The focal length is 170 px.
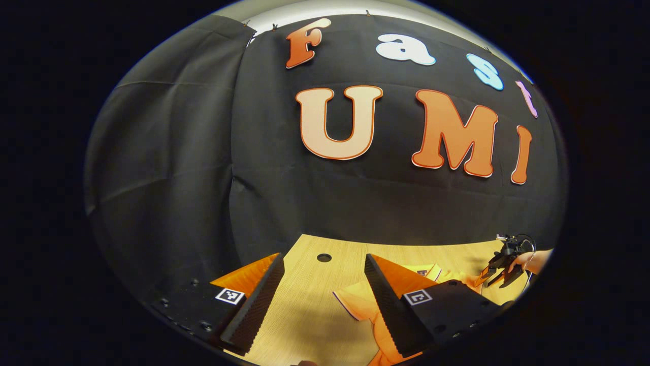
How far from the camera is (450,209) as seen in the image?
1.530ft

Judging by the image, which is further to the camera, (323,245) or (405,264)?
(323,245)

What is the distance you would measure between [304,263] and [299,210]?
262 millimetres

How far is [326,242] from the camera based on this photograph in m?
0.69

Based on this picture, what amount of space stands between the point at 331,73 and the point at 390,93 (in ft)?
0.81

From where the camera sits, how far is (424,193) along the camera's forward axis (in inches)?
19.47

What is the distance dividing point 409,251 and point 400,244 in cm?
5.4

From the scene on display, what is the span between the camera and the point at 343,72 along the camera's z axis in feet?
1.53

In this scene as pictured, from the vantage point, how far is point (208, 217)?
52.5 cm

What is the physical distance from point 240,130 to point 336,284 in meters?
0.75

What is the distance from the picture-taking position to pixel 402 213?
0.55 metres

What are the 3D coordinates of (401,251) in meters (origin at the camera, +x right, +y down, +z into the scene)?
(0.317, 0.301, 0.573)

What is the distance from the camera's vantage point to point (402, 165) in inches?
19.86

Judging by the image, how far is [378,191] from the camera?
1.872ft

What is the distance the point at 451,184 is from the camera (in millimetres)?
438

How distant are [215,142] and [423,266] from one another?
3.153 ft

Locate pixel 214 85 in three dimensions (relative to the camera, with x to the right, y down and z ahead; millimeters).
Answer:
(-475, -496, 436)

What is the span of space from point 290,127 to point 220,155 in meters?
0.32

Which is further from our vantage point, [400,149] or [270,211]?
[270,211]

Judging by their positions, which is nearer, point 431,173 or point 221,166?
point 431,173

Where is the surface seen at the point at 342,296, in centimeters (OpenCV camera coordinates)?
(5.0, 36.3, 37.7)
